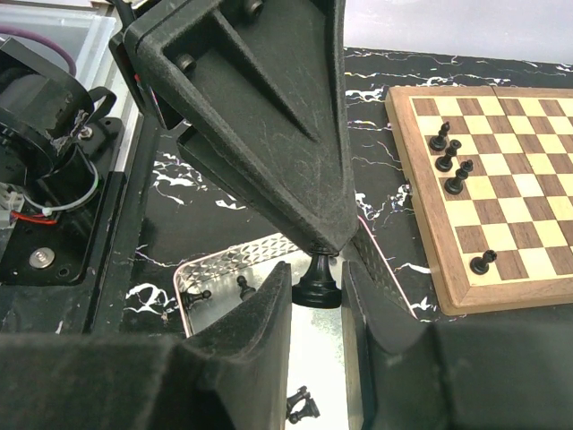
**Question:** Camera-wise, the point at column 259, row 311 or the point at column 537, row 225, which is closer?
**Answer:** Closer: the point at column 259, row 311

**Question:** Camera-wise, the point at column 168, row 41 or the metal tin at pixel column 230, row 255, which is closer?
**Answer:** Closer: the point at column 168, row 41

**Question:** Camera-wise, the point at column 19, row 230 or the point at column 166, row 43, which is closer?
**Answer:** Closer: the point at column 166, row 43

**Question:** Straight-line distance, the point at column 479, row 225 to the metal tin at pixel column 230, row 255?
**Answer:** About 250 mm, straight-line.

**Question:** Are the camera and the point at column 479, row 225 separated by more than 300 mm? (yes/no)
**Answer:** Yes.

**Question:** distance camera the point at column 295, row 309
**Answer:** Close to 352 mm.

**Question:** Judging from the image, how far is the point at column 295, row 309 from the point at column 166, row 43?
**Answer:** 280 mm

